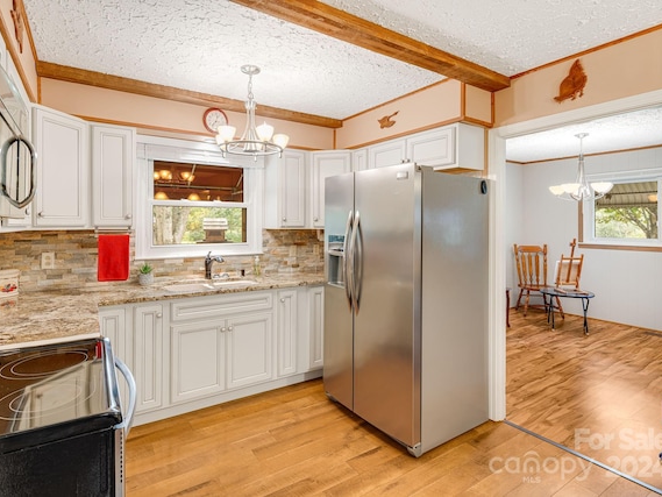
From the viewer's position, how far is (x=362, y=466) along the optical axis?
2.24 m

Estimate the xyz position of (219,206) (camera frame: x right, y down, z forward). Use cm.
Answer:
(-101, -38, 354)

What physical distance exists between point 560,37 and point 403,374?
206 cm

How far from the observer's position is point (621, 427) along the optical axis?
2.70 metres

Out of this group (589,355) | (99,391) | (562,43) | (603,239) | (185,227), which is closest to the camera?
(99,391)

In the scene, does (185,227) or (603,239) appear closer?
(185,227)

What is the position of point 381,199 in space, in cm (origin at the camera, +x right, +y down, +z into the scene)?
(31, -31, 249)

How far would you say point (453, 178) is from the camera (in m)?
2.45

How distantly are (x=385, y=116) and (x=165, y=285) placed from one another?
7.29ft

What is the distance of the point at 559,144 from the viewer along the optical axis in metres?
4.90

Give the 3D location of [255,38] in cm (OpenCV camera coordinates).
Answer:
(-42, -115, 217)

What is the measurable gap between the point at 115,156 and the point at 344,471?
246 centimetres

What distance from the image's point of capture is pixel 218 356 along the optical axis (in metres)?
2.86

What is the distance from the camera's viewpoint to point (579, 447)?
8.04 feet

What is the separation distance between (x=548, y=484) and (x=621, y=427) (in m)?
1.00

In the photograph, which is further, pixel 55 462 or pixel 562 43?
pixel 562 43

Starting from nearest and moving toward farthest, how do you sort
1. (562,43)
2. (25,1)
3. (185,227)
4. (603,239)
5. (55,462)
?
(55,462), (25,1), (562,43), (185,227), (603,239)

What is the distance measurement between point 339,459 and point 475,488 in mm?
740

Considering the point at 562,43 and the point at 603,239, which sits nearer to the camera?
the point at 562,43

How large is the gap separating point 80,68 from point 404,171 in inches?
87.3

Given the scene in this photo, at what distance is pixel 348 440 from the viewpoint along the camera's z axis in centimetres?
251

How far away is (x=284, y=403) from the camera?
9.85 feet

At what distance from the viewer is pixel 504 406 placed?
281 centimetres
